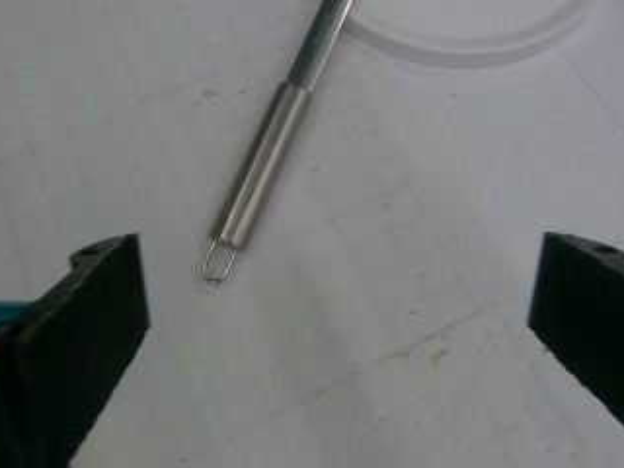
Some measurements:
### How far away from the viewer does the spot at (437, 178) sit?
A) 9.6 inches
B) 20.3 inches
A)

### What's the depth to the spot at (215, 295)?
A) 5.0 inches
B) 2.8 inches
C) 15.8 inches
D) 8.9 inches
D)

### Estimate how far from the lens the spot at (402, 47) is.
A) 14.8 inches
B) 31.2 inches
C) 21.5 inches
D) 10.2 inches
D)

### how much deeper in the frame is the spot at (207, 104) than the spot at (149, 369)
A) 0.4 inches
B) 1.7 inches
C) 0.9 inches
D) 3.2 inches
B)

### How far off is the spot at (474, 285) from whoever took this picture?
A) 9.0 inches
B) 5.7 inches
A)

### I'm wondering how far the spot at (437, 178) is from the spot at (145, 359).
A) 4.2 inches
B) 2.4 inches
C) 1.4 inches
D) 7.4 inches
D)

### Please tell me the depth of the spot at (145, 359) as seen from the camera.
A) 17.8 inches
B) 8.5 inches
B)

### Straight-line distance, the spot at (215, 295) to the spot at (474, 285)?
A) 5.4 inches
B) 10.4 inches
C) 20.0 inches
A)

